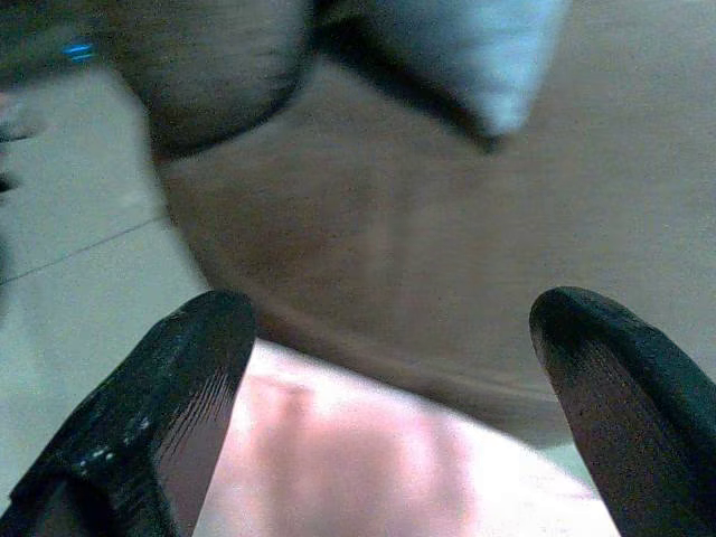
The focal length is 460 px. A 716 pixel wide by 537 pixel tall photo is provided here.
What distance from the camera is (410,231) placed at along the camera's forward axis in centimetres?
28.0

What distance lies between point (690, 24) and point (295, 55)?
0.328m

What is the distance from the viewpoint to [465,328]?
264mm

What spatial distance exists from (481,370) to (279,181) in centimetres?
17.9

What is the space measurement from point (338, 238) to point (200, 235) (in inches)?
4.21

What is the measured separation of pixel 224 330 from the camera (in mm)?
83

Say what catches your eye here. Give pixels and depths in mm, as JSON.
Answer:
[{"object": "pillow", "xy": [369, 459], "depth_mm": 250}]

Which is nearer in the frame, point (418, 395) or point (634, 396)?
point (634, 396)

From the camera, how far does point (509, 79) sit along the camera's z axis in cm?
26.7

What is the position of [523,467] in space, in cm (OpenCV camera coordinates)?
(8.6, 10.7, 24.3)

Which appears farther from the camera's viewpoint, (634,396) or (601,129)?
(601,129)

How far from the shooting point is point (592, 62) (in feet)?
1.133

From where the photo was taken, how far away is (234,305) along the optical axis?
0.090 meters

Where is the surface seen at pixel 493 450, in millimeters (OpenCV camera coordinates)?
(72, 101, 250)

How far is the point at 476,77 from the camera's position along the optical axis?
0.261m

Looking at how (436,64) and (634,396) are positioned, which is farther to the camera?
(436,64)

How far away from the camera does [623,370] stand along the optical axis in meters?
0.070

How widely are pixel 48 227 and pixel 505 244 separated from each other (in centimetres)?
79.5
